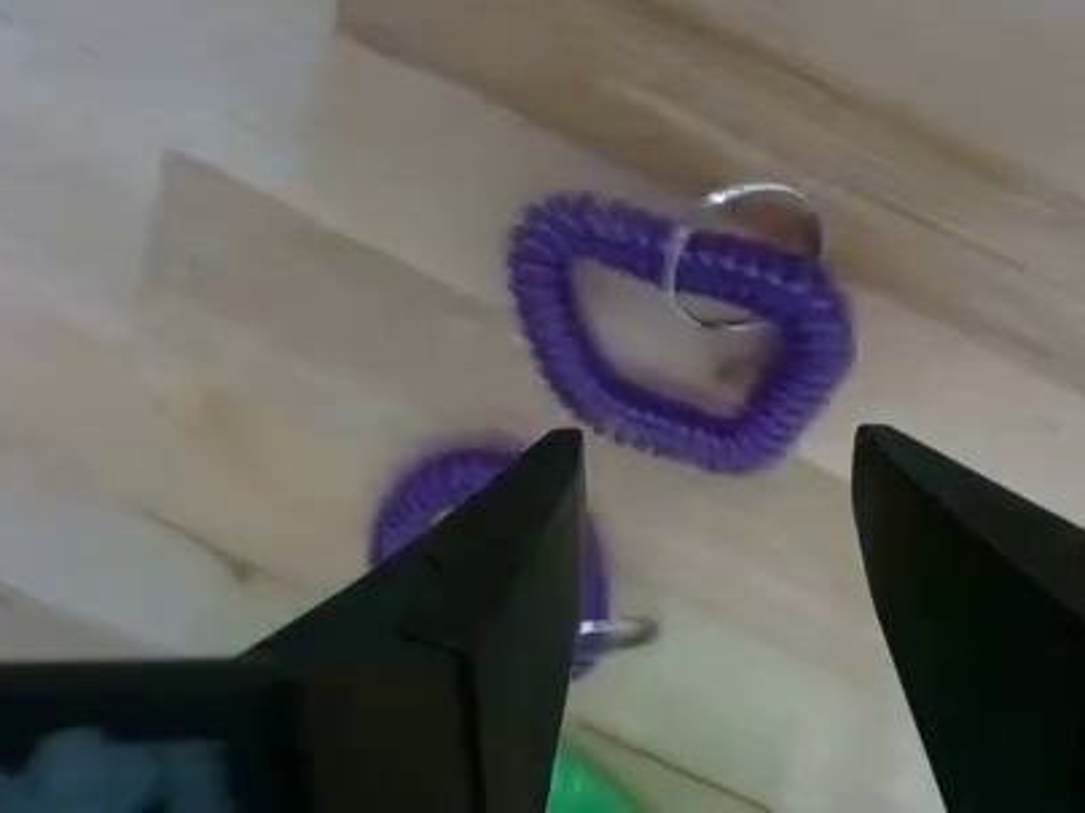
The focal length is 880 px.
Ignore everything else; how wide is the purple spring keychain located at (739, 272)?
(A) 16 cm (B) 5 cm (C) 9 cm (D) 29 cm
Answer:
B
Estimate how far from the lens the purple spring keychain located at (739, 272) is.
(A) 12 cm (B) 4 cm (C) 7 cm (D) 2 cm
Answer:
A
